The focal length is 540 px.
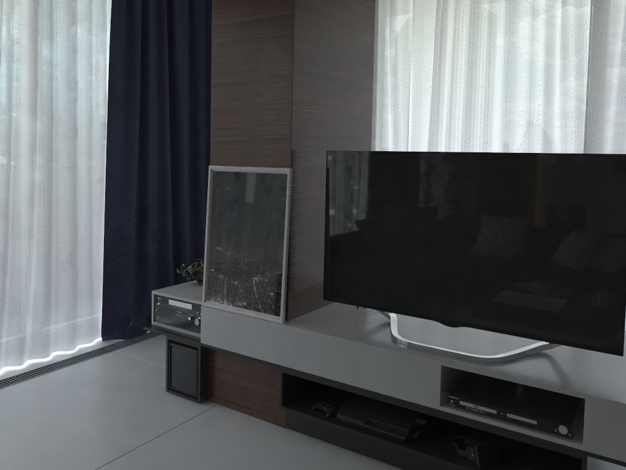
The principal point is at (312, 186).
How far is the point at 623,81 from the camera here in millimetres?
2948

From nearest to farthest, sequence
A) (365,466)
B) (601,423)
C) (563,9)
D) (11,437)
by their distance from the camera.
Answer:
(601,423) < (365,466) < (11,437) < (563,9)

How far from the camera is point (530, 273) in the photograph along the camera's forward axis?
204 cm

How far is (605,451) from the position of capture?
5.69 ft

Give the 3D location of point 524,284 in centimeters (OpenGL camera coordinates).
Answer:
(80, -37, -205)

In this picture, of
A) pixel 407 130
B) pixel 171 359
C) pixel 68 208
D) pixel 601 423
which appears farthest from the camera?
pixel 407 130

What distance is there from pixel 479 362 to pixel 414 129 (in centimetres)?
198

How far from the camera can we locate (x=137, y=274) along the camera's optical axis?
387cm

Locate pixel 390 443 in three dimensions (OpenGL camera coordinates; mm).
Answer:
(308, -1023, -2149)

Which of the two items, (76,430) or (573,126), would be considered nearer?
(76,430)

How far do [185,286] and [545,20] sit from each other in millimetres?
2639

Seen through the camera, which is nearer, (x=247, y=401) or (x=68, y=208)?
(x=247, y=401)

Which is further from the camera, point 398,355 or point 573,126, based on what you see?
point 573,126

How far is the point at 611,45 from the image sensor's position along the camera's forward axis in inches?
120

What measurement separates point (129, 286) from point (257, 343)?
158cm

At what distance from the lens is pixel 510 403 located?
1952 millimetres

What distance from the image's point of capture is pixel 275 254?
8.11 feet

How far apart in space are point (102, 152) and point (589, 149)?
9.84 feet

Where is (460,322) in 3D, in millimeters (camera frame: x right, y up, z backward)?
(598, -550, -2186)

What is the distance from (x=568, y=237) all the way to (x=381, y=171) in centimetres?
79

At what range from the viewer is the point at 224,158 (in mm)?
2656

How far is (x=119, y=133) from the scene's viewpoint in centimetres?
364

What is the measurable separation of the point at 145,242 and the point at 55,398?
130 centimetres
